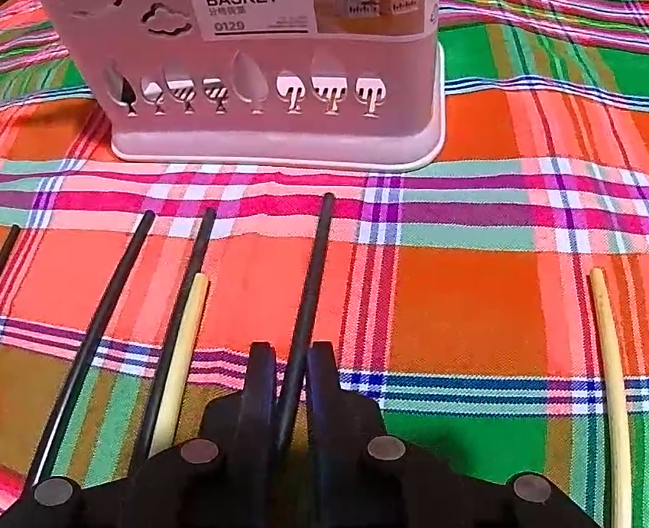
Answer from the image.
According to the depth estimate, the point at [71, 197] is 17.9 cm from the camera.
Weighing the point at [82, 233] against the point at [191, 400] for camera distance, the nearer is the point at [191, 400].
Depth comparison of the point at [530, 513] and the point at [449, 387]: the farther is the point at [449, 387].
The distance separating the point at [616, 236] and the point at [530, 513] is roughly 11.0 cm.
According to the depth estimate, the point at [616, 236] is 13.8 cm from the camera.
